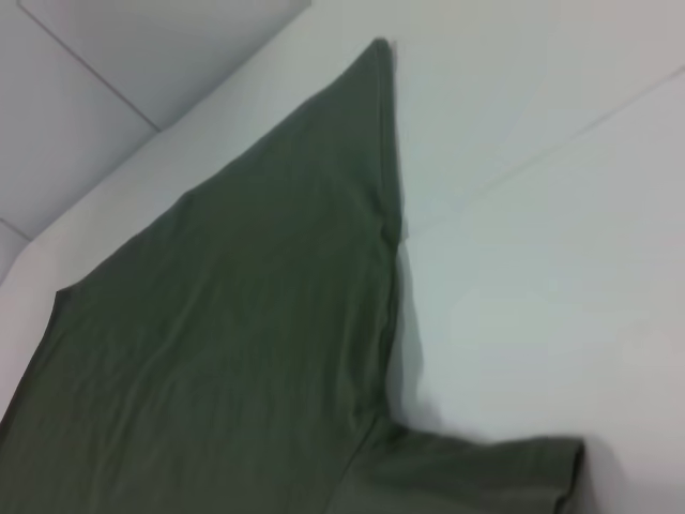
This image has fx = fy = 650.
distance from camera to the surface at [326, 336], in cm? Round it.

Somewhere near 39 centimeters.

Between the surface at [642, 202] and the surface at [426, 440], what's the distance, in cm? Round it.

approx 15 centimeters

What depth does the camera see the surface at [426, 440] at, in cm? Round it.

It's 30 centimeters away.

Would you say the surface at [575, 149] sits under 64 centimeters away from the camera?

Yes.

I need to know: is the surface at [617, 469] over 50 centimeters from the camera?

No.

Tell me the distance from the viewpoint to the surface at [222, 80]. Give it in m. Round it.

Approximately 0.96 meters.

